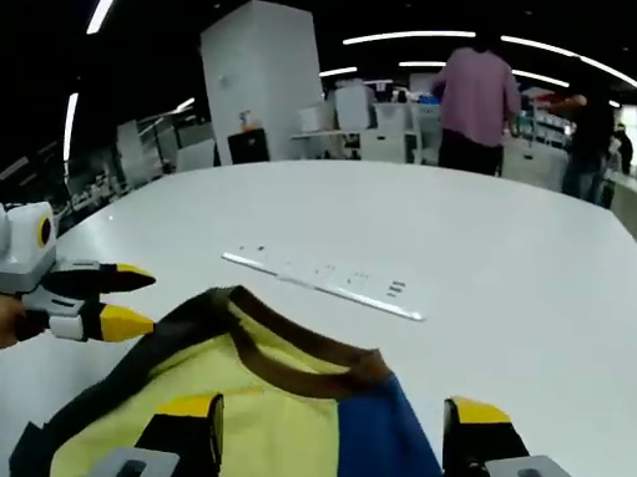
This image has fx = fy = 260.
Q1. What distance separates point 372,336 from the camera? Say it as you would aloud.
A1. Twenty-one centimetres

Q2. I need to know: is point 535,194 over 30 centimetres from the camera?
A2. Yes

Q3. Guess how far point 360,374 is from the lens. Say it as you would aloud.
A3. Sixteen centimetres

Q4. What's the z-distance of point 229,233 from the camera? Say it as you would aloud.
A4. Forty-five centimetres

